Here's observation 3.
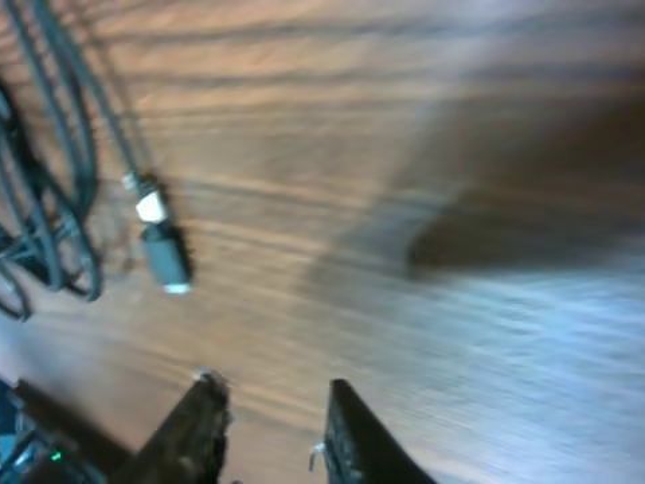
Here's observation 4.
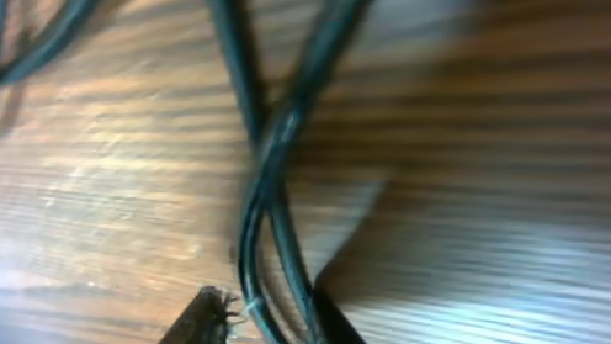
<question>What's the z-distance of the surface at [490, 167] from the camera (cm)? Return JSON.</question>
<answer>{"estimate_cm": 6}</answer>
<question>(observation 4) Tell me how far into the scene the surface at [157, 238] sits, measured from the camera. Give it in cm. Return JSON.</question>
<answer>{"estimate_cm": 11}</answer>
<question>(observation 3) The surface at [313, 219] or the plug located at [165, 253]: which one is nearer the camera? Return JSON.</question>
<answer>{"estimate": "surface at [313, 219]"}</answer>
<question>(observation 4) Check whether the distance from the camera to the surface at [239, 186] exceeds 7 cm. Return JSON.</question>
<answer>{"estimate": true}</answer>
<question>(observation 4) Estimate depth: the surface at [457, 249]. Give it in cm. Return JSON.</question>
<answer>{"estimate_cm": 8}</answer>
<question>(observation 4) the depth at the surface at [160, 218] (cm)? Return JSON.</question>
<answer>{"estimate_cm": 10}</answer>
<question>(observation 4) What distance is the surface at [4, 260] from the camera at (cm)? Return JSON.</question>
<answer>{"estimate_cm": 16}</answer>
